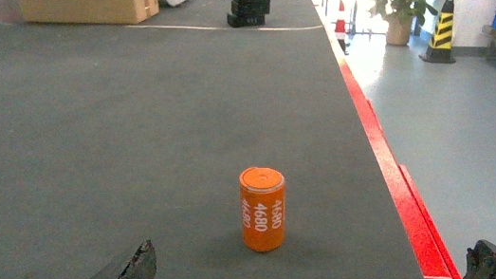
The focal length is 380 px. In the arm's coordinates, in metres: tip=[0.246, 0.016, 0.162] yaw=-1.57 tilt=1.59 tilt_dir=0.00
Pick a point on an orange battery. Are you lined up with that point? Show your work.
Orange battery: pixel (262, 210)
Spot straight below the gripper: below the picture
Offset right in the picture: about -0.023 m
Offset up in the picture: about 0.230 m
Picture right, in the arm's axes = (cos(yaw), sin(yaw)) = (cos(-1.57), sin(-1.57)) = (0.001, -1.000)
Picture up, in the arm's axes = (-sin(yaw), cos(yaw)) = (1.000, 0.001)
Move = offset right * picture right + offset up * picture up = -0.023 * (0.001, -1.000) + 0.230 * (1.000, 0.001) = (0.230, 0.023) m
Goal = tip + move = (0.246, 0.016) + (0.230, 0.023) = (0.476, 0.039) m
Distance to move = sqrt(0.230^2 + 0.023^2) = 0.231 m
Lined up (within 0.02 m)? 0.231 >= 0.02, so no
